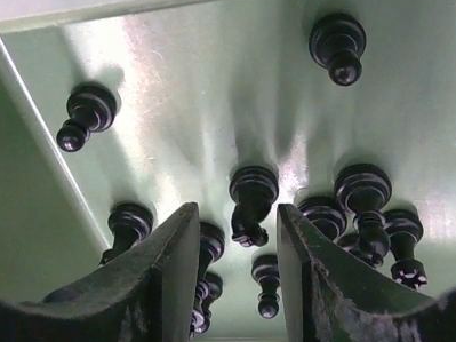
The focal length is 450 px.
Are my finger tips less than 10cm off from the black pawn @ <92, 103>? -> Yep.
